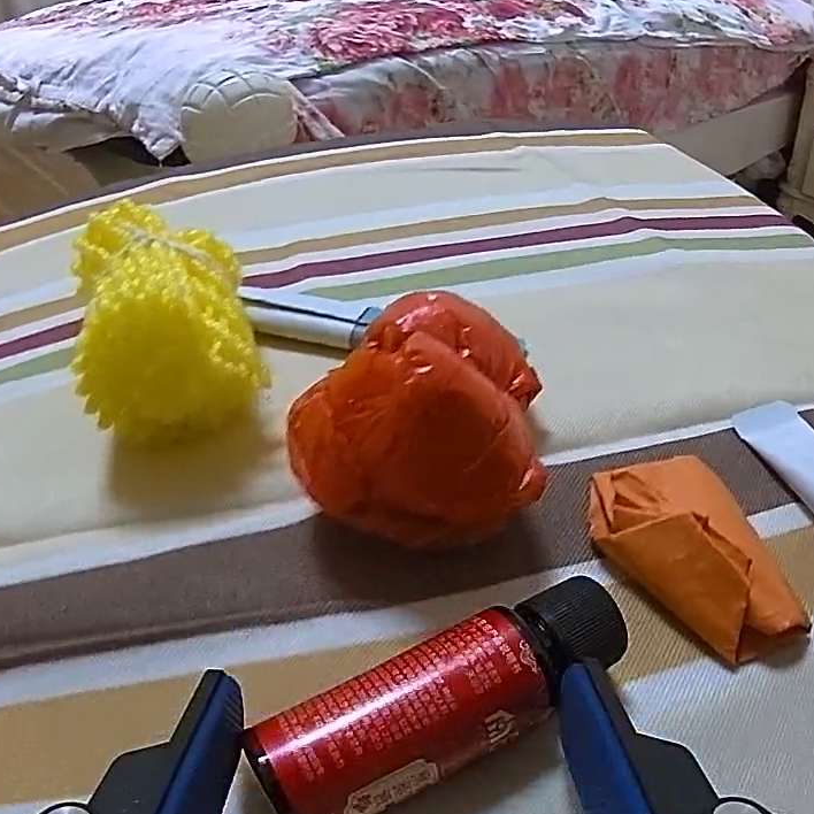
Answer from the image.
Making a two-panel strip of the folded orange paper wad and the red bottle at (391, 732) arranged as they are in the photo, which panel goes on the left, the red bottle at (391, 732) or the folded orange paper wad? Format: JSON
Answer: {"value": "the red bottle"}
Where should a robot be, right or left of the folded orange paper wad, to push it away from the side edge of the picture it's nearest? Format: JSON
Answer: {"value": "right"}
